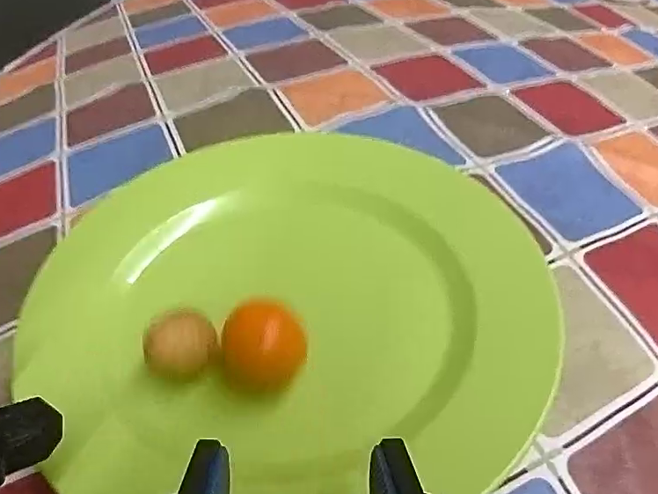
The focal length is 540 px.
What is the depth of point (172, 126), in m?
0.343
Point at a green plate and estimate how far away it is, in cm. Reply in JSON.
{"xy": [420, 291], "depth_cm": 22.2}
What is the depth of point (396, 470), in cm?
10.4
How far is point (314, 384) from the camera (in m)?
0.199
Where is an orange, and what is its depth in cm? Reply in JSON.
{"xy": [264, 339], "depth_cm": 18.3}
